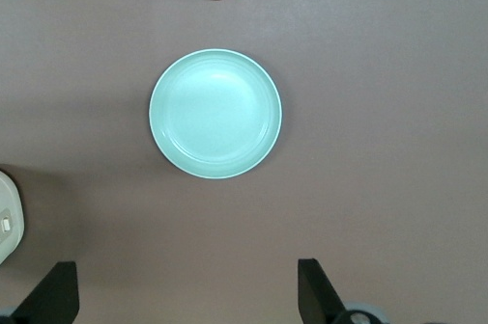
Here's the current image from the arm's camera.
Tell me how to nudge the arm so it's aiming right at the green plate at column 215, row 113. Roughly is fine.
I'd say 0.01 metres to the right and 0.02 metres up.
What forward advance puts the fingertips level with the green plate? Roughly is fine.
That'd be 0.43 metres.
